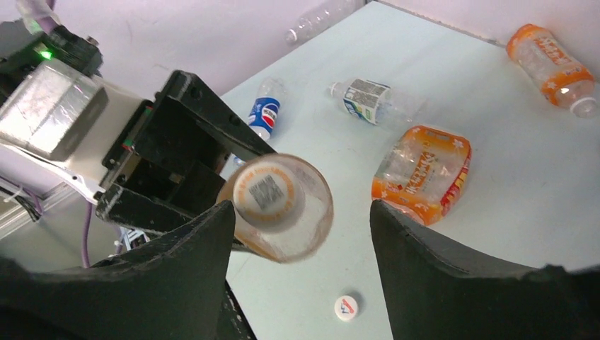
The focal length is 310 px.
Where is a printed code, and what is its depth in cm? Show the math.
Location: (265, 191)
Endpoints: (255, 199), (277, 185)
Size in the image = sqrt((277 - 255)^2 + (199 - 185)^2) = 26 px
True size ≈ 1.1 cm
Distance from the camera = focal length * true size / size in the image = 310 * 1.1 / 26 = 13.1 cm
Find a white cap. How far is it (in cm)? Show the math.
Location: (347, 306)
Endpoints: (337, 316), (354, 299)
Size in the image = sqrt((354 - 337)^2 + (316 - 299)^2) = 24 px
True size ≈ 3.1 cm
Distance from the camera = focal length * true size / size in the image = 310 * 3.1 / 24 = 40.0 cm
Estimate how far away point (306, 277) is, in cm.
45.3
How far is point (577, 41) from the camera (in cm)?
52.9
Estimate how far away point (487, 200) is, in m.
0.45
